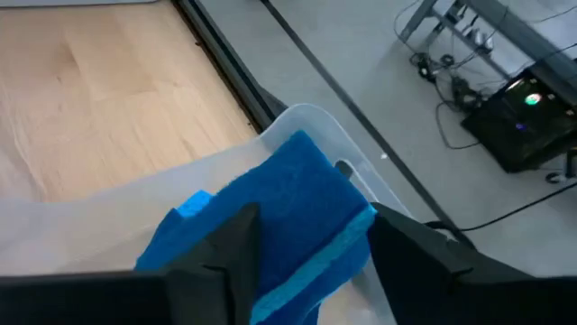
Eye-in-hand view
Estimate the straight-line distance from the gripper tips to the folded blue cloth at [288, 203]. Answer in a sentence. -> The gap between the jaw tips and the folded blue cloth at [288, 203] is about 1.9 cm.
